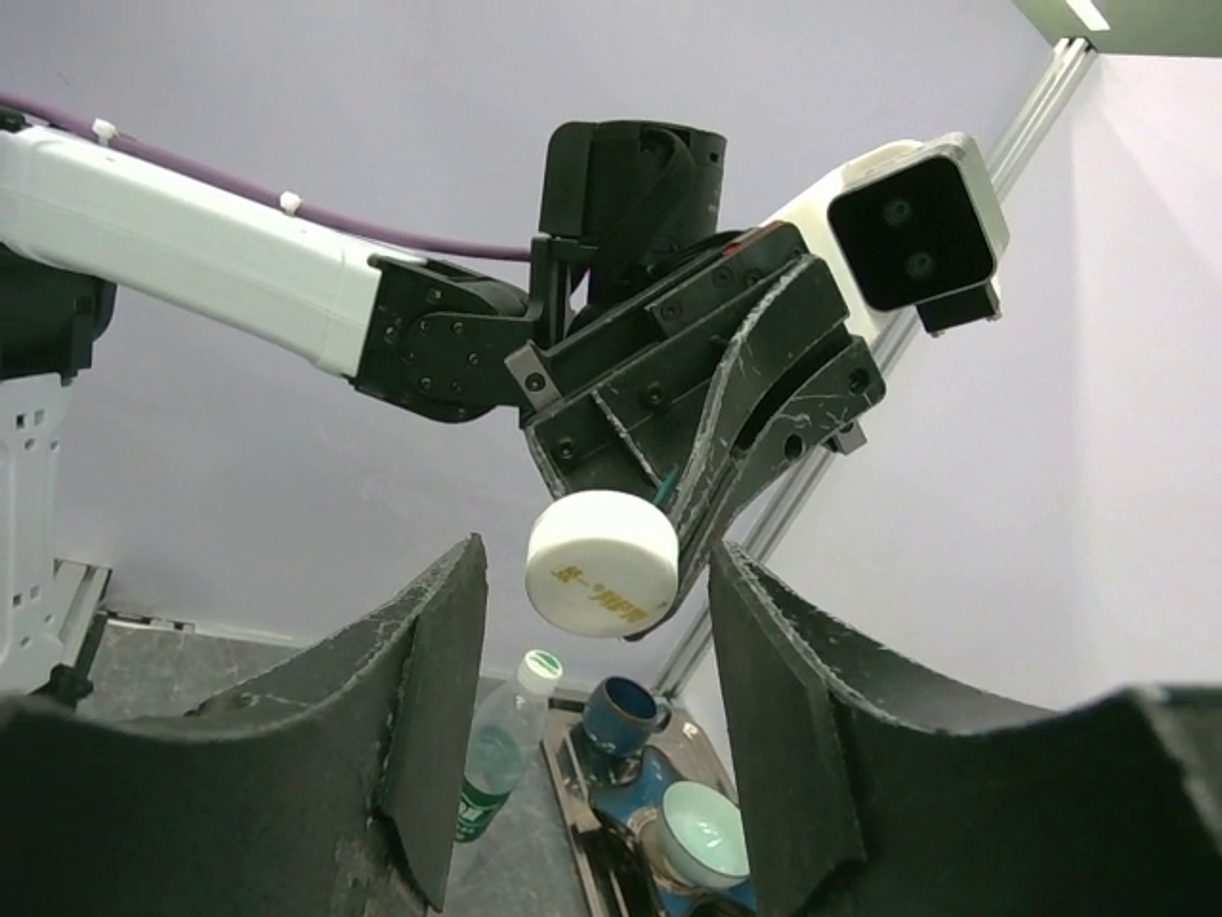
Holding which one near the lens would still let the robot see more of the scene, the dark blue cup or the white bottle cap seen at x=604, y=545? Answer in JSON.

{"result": "the white bottle cap"}

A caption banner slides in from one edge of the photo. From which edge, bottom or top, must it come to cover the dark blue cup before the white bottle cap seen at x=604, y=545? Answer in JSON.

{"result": "bottom"}

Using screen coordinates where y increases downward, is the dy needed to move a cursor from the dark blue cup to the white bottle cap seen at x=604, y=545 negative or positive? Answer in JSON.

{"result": "negative"}

